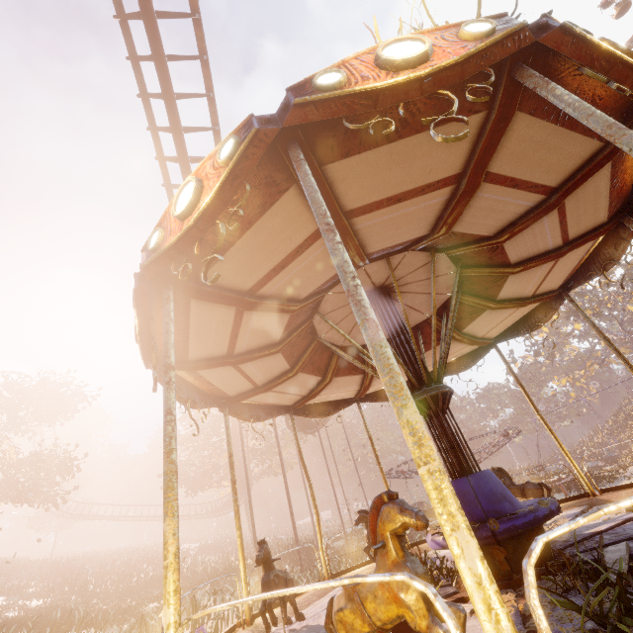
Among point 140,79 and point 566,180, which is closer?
point 566,180

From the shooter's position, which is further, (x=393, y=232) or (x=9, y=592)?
(x=9, y=592)

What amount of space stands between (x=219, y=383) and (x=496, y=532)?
14.4 ft

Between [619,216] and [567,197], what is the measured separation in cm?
165

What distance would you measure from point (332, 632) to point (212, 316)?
318 cm

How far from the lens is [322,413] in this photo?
8.23 meters

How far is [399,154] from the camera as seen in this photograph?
9.37 ft

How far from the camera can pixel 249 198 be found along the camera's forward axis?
2902 mm

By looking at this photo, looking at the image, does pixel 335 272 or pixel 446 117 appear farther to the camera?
pixel 335 272

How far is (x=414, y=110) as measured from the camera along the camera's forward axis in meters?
2.64

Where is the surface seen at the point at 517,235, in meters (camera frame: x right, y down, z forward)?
(2.78, -1.11, 4.37)

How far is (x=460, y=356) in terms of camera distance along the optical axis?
27.2ft

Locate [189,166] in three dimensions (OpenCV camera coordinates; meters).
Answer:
(-4.29, -5.05, 10.67)

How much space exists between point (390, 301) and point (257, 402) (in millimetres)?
3598

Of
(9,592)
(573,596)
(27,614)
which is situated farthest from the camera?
(9,592)

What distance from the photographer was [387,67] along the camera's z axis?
227 centimetres

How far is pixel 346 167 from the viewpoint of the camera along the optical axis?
2824mm

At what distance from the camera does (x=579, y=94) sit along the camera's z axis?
2961mm

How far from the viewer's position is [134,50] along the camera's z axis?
31.0 feet

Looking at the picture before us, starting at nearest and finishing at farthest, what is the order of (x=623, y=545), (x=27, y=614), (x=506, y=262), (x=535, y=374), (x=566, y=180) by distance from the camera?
1. (x=623, y=545)
2. (x=566, y=180)
3. (x=506, y=262)
4. (x=27, y=614)
5. (x=535, y=374)

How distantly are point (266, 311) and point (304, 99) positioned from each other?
243 centimetres

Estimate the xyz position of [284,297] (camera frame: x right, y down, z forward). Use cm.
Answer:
(-42, -25, 409)

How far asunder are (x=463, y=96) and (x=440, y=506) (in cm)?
304
